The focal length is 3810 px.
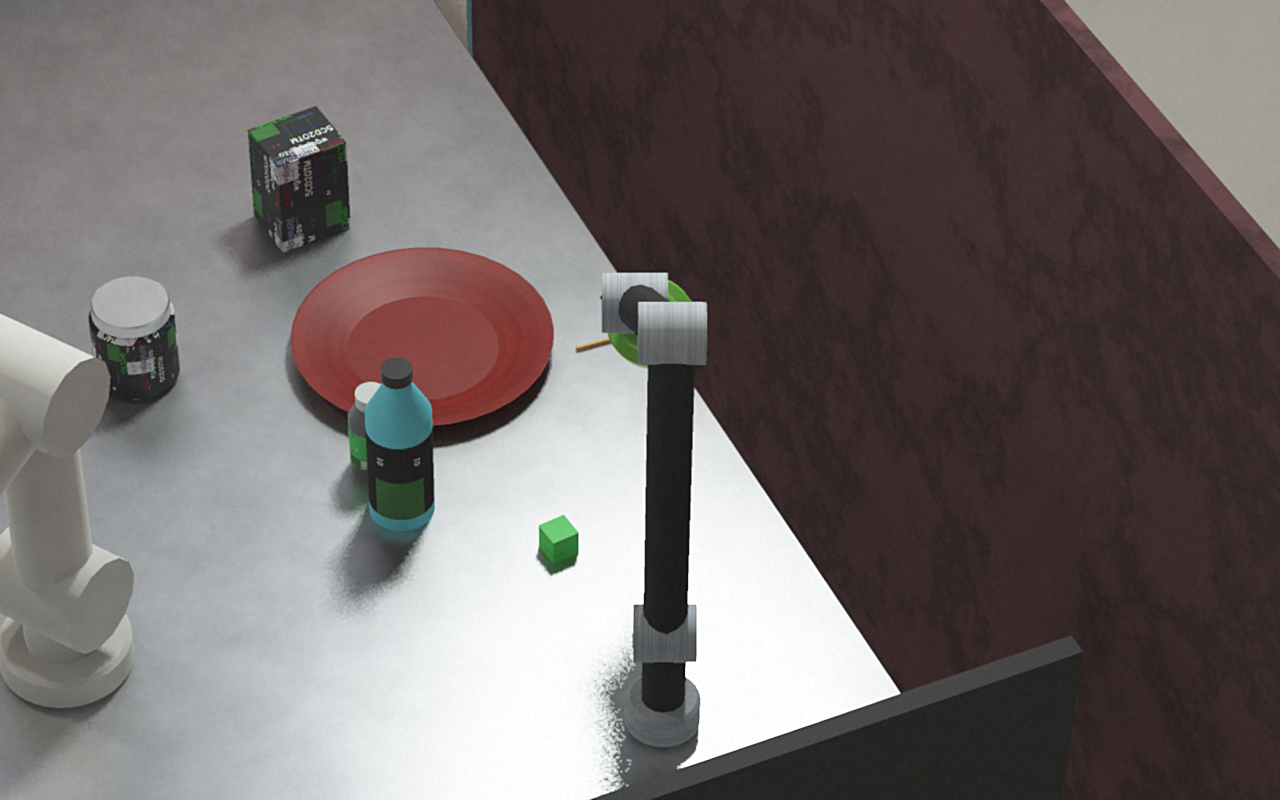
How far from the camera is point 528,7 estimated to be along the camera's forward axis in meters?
4.754

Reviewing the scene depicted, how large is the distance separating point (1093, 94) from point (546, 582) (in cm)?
70.7

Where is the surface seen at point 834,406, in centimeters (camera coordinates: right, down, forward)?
(21.3, 0.7, 416.7)

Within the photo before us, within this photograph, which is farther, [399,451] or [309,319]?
[309,319]

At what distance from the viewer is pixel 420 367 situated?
3.825 metres

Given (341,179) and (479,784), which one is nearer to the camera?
(479,784)

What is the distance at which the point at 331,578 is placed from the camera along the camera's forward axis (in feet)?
11.871

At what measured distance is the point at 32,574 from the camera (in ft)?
11.185

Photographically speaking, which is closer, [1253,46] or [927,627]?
[927,627]

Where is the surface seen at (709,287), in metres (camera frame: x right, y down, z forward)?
(0.081, -0.131, 4.430)

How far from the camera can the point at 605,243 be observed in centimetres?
473.6

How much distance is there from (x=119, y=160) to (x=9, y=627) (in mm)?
712

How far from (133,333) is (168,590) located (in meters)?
0.279

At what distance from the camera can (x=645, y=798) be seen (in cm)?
301.8

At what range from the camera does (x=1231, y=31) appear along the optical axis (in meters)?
5.403

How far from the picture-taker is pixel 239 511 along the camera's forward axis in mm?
3681

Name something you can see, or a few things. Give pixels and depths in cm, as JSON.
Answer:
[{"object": "jar", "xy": [135, 337], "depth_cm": 373.0}, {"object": "block", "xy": [558, 539], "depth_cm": 362.0}]

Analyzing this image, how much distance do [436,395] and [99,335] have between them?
0.338 metres
